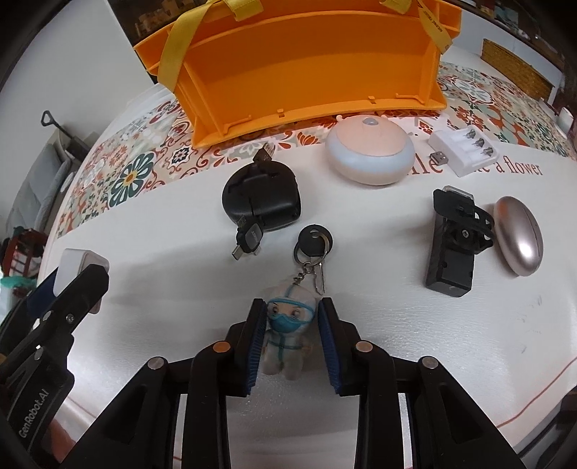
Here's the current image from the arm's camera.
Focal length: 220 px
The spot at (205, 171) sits 0.20 meters from the camera.
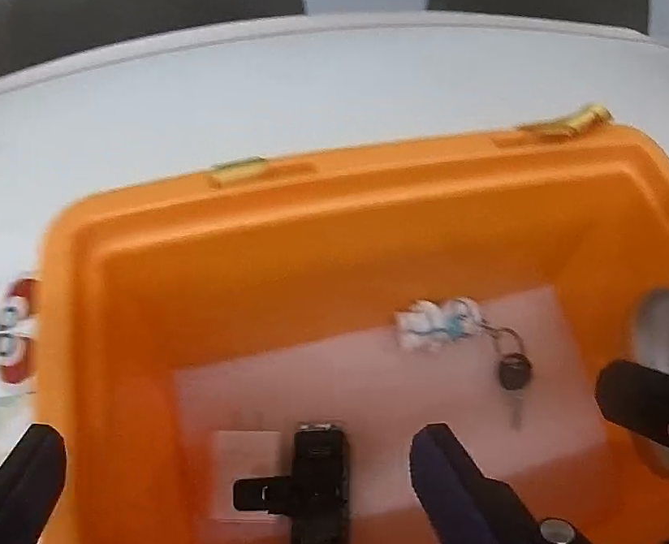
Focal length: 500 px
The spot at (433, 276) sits 0.26 meters from the camera.
